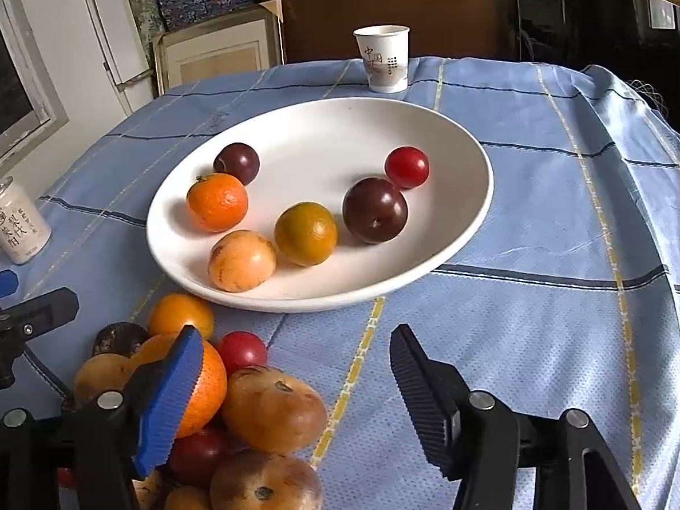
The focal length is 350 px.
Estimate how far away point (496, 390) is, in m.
0.143
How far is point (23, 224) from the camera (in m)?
0.306
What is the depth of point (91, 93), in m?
1.231
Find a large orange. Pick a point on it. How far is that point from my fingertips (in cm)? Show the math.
Where the fingertips would meet: pixel (301, 338), depth ≈ 12.9 cm
Large orange: pixel (217, 198), depth ≈ 24.2 cm
Forward = object depth − fingertip depth = 24.2 − 12.9 = 11.3 cm
Right of the fingertips ≈ -5.8 cm
Down from the fingertips ≈ -6.7 cm
Distance = √(forward² + right² + down²) = √(11.3² + (-5.8)² + (-6.7)²) = 14.4 cm
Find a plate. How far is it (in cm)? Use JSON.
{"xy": [316, 149], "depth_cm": 33.1}
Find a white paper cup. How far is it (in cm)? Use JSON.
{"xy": [383, 45], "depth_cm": 38.3}
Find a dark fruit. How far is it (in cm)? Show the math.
Position in the image: (374, 203)
Edge pixels: (351, 187), (397, 233)
Size in pixels = √((397 − 351)² + (233 − 187)²) = 65 px
True size ≈ 3.9 cm
Distance from the camera = focal length × true size / size in pixels = 350 × 3.9 / 65 = 21.0 cm
